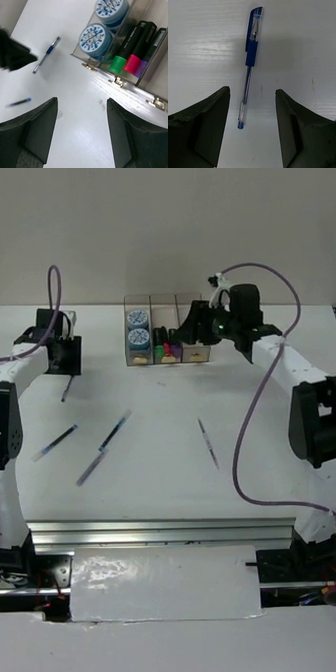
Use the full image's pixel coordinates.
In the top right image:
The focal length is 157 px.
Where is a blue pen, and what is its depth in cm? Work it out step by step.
Pixel: (250, 60)
Endpoints: (238, 127), (257, 8)
Apparent span = sqrt((257 - 238)**2 + (127 - 8)**2) = 121 px
Physical span ~ 14.9 cm
Depth = focal length * physical span / apparent span = 157 * 14.9 / 121 = 19.3 cm
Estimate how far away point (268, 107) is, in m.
0.203
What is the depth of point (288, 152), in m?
0.082
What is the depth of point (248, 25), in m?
0.178
